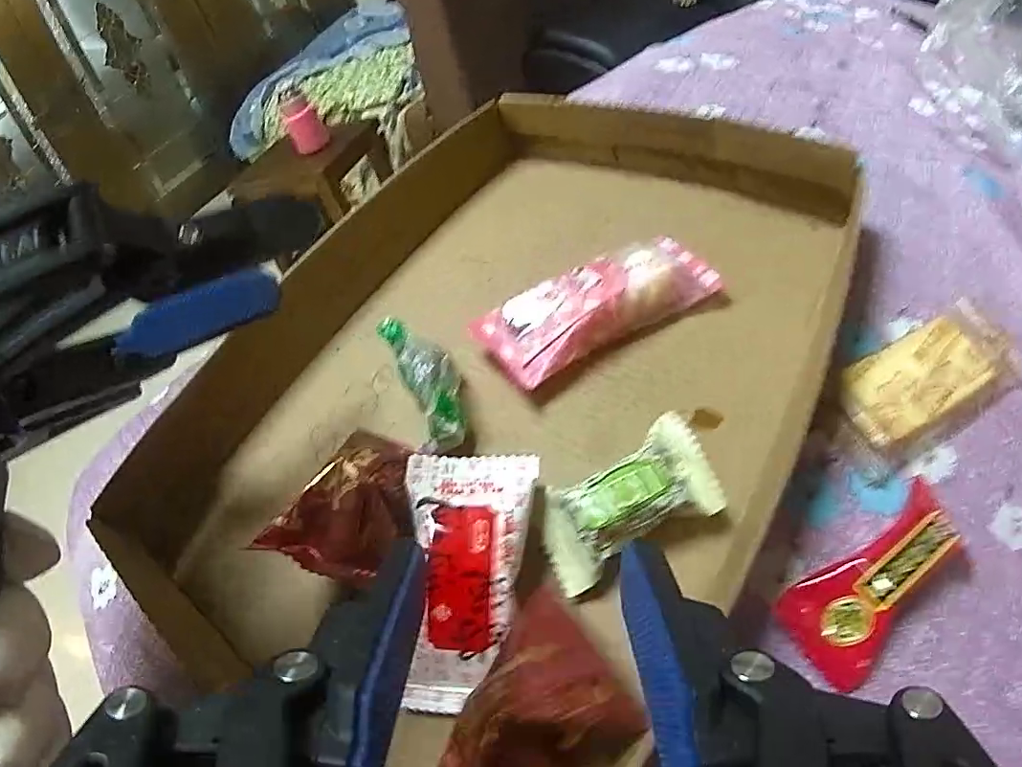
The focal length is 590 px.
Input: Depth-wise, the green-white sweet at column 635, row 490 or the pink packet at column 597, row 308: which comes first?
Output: The green-white sweet, I think.
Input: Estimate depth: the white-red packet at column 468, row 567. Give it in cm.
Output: Roughly 15.6 centimetres from the viewpoint.
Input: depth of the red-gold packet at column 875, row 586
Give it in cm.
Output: About 13.4 centimetres.
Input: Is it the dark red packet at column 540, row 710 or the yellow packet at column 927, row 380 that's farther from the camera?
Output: The yellow packet is the more distant one.
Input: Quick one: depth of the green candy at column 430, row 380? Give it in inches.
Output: Close to 8.0 inches.
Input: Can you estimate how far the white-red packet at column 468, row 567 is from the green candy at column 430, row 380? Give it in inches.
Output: ~2.8 inches
